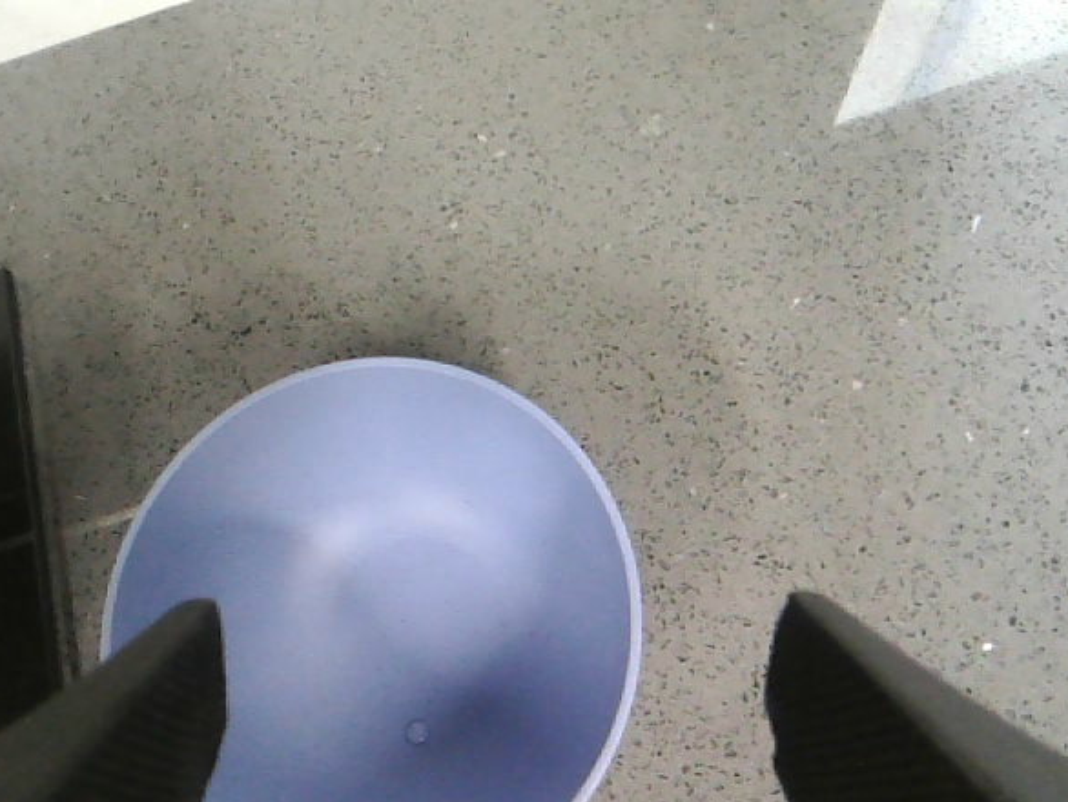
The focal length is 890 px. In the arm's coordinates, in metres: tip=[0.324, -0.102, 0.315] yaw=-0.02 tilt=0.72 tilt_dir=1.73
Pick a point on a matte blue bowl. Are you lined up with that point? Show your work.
Matte blue bowl: at (407, 545)
Where the gripper would land if lowered straight down: (593, 700)
Gap right in the picture ≈ -0.065 m
Gap up in the picture ≈ 0.057 m
Picture right, in the arm's axes = (cos(yaw), sin(yaw)) = (cos(-0.02), sin(-0.02)) = (1.000, -0.020)
Picture up, in the arm's axes = (-sin(yaw), cos(yaw)) = (0.020, 1.000)
Move = gap right × picture right + gap up × picture up = -0.065 × (1.000, -0.020) + 0.057 × (0.020, 1.000) = (-0.064, 0.058) m
Target = tip + move = (0.324, -0.102) + (-0.064, 0.058) = (0.260, -0.044) m
Distance to move = √((-0.064)² + 0.058²) = 0.086 m
Lined up (within 0.02 m)? 0.086 ≥ 0.02, so no
